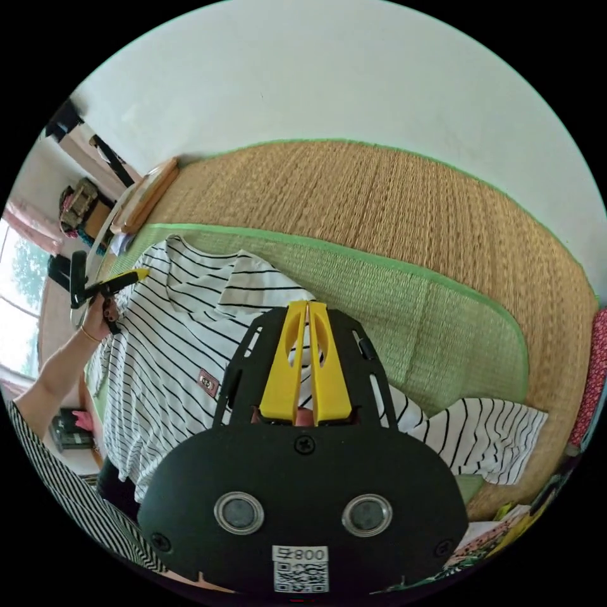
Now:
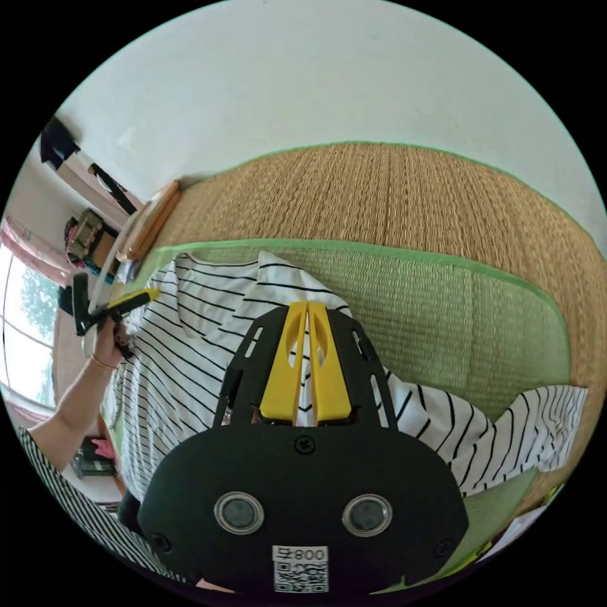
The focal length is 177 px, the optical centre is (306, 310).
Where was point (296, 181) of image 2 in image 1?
[286, 175]
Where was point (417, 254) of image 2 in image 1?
[380, 259]
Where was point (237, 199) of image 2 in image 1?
[231, 185]
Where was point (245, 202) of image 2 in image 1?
[238, 189]
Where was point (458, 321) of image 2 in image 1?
[405, 323]
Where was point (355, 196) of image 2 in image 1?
[336, 197]
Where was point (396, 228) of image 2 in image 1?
[367, 233]
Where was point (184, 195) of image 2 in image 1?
[181, 173]
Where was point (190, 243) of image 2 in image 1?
[182, 223]
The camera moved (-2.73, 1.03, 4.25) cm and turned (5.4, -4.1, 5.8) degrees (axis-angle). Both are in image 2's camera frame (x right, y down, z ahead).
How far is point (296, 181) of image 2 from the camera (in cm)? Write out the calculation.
In image 1: (286, 175)
Lens distortion: too large to triangulate
Estimated depth ≈ 33.7 cm
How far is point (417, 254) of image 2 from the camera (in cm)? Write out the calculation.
In image 1: (380, 259)
Lens distortion: too large to triangulate
Estimated depth ≈ 21.2 cm
